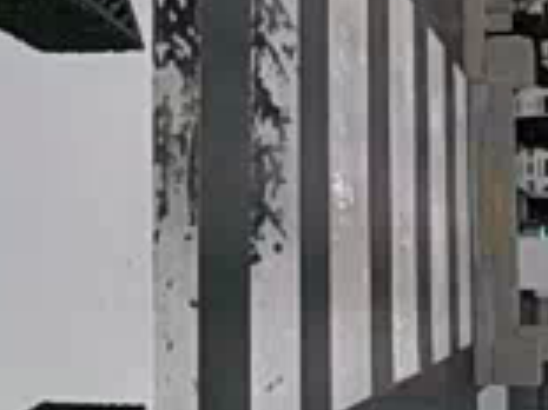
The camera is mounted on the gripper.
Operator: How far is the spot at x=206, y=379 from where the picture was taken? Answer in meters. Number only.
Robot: 2.230
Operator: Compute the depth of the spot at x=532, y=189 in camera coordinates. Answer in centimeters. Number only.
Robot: 878.5
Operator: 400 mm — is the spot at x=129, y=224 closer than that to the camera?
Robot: No
